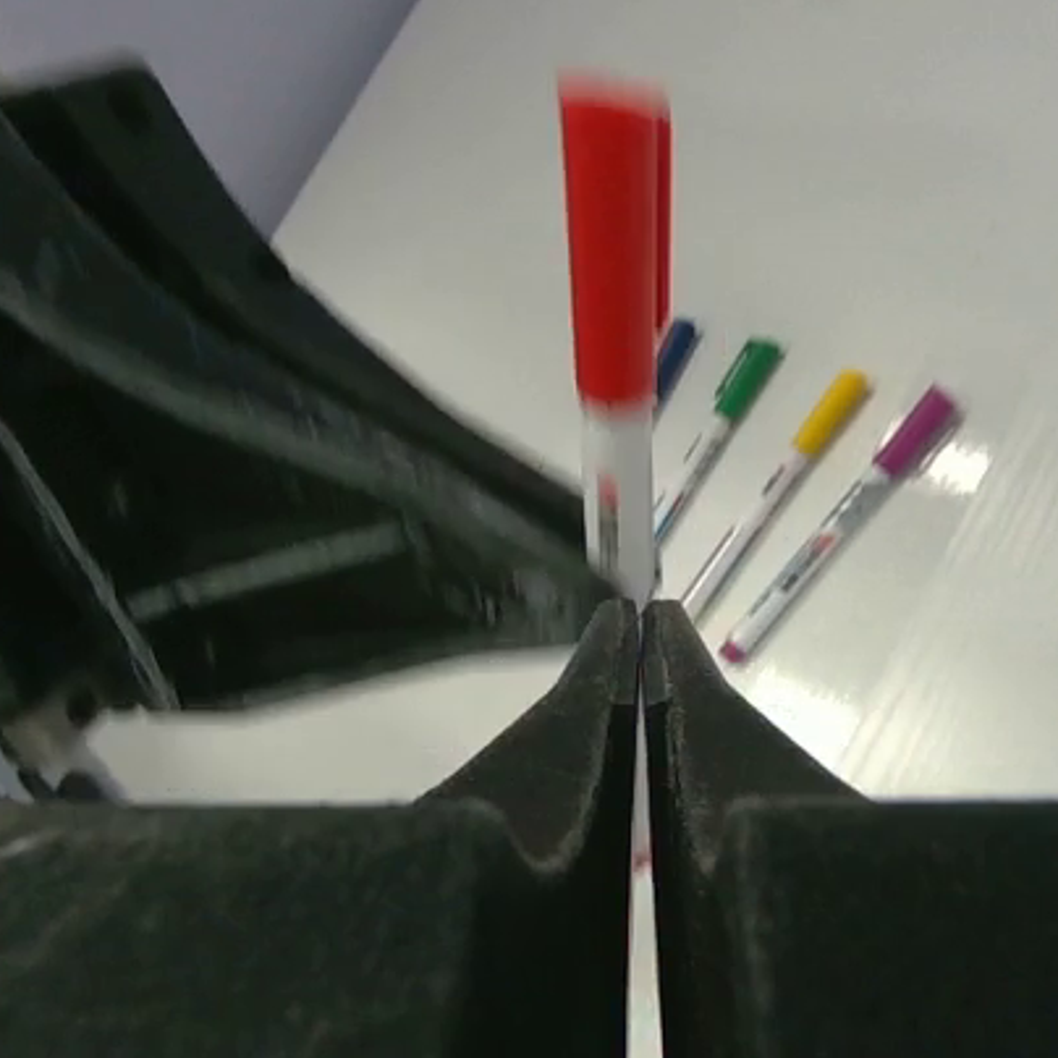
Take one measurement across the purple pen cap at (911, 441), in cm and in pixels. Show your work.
Physical size ≈ 3.9 cm
Edges: (886, 472), (947, 397)
Apparent size = √((947 - 886)² + (472 - 397)²) = 97 px
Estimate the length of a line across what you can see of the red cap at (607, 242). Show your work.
Physical size ≈ 1.1 cm
Edges: (569, 242), (656, 242)
Apparent size = 656 - 569 = 87 px
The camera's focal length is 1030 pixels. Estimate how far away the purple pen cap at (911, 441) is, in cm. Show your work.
Depth = focal length × physical size / apparent size = 1030 × 3.9 / 97 = 41.4 cm
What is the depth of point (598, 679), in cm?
10.8
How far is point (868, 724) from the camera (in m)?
0.39
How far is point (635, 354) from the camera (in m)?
0.13
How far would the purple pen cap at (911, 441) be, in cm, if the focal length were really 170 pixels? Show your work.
Depth = focal length × physical size / apparent size = 170 × 3.9 / 97 = 6.8 cm
